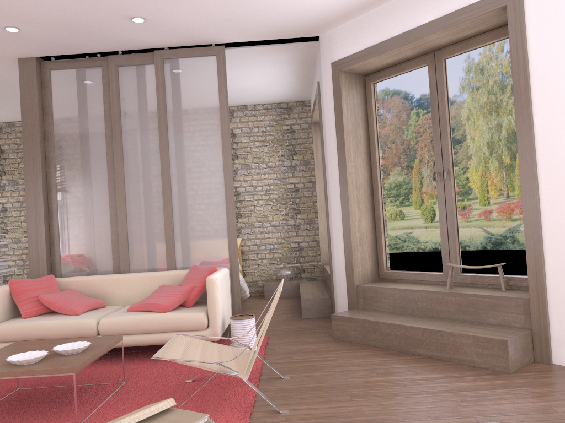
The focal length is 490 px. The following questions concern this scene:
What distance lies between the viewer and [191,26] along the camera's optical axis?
4974 mm

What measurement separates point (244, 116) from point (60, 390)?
558 cm

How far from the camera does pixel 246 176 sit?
829cm

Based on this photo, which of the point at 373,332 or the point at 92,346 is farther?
the point at 373,332

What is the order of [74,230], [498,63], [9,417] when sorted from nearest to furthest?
[9,417] → [498,63] → [74,230]

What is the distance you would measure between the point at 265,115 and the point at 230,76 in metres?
1.67

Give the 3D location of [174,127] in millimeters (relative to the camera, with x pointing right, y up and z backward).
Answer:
(-1209, 943, -5485)

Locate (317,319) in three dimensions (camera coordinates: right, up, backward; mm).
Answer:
(420, -1301, -5870)

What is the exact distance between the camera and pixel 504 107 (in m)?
4.24

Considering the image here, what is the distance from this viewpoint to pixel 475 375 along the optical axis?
11.5 feet

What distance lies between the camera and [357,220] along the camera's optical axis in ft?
17.1

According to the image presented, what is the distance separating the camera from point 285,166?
8.28m

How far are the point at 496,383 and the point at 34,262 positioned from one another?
15.6ft

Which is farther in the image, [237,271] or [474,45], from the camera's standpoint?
[237,271]

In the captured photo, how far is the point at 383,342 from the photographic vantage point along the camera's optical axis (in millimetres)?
4385

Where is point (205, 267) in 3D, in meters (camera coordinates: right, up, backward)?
(-0.86, -0.62, -5.44)

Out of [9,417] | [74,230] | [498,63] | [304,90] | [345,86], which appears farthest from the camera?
[304,90]

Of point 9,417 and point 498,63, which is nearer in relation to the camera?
point 9,417

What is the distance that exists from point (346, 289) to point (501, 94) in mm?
2450

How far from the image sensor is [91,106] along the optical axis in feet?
18.4

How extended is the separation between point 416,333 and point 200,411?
1.94 m

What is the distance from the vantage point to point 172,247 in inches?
214

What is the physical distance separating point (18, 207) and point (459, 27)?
295 inches
